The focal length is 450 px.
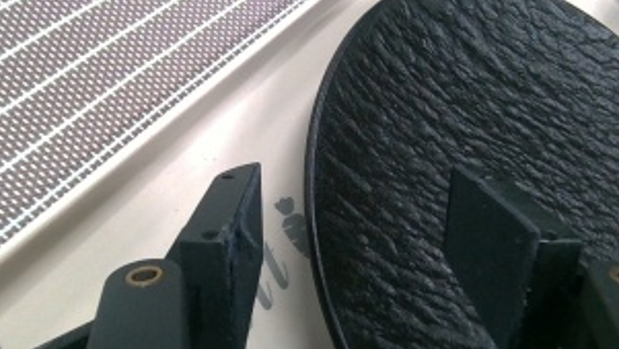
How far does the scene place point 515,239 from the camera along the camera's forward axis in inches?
3.06

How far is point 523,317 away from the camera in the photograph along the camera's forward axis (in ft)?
0.247

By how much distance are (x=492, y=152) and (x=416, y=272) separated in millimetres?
62

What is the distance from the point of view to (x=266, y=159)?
5.63 inches

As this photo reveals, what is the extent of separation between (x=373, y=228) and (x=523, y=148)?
8.2 cm

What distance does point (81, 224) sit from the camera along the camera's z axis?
0.113 meters

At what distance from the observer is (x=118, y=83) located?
5.39 inches

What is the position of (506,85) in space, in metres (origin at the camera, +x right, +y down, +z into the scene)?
(0.079, -0.036, 0.179)

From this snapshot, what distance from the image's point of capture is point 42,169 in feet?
0.395

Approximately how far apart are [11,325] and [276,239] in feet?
0.229

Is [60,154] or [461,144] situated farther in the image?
[461,144]

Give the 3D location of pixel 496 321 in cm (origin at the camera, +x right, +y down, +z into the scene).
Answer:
(3.6, 2.8, 8.3)

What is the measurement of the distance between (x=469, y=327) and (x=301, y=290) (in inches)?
2.09

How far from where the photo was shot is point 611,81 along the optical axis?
0.201 metres

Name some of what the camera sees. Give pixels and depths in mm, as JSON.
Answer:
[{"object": "cream tray", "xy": [186, 183], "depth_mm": 130}, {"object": "round black textured plate", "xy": [535, 154], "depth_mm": 176}]

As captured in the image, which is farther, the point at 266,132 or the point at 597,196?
the point at 597,196

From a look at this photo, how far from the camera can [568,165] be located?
18.1 cm
